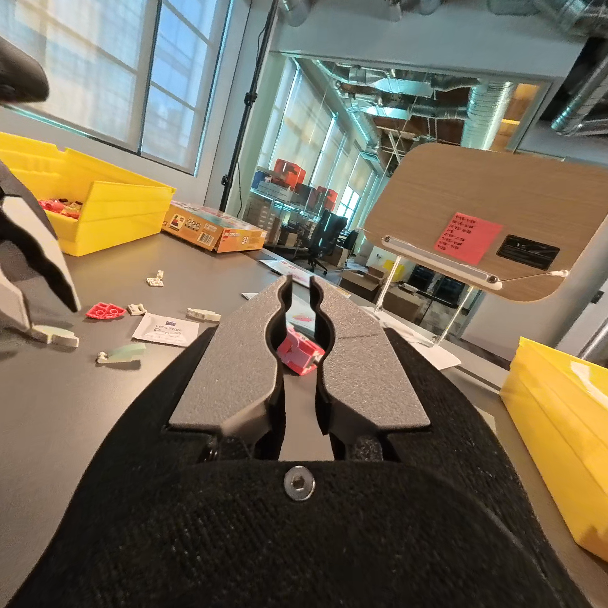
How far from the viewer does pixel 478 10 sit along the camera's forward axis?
2.172 meters

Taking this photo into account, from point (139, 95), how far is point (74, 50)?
0.535 metres

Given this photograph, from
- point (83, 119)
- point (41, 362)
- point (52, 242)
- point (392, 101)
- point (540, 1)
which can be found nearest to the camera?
point (41, 362)

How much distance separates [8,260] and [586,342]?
4.628 m

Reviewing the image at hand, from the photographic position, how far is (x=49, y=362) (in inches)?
7.31

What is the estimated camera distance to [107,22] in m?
2.166

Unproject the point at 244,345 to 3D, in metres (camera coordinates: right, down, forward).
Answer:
(-0.020, 0.014, 0.088)

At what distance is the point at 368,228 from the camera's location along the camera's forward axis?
56.0 centimetres

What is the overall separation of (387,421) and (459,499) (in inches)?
0.77

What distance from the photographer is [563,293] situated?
3199 millimetres

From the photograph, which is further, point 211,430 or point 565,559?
point 565,559

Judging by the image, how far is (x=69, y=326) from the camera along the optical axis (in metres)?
0.224

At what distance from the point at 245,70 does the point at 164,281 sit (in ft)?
12.847

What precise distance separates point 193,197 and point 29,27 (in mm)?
1808

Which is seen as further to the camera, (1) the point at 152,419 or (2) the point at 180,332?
(2) the point at 180,332

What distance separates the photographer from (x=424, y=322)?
400.0 cm

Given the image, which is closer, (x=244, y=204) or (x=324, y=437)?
(x=324, y=437)

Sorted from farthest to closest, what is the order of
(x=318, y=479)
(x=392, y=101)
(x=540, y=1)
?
(x=392, y=101), (x=540, y=1), (x=318, y=479)

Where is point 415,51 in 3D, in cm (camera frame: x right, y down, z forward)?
(103.6, -234.9, 242.6)

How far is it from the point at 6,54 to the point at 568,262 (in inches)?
24.60

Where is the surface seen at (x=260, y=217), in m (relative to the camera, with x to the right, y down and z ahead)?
(-0.664, -1.309, 3.974)

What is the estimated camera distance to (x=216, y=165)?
348.5 cm

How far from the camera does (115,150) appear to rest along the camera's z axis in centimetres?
257.2
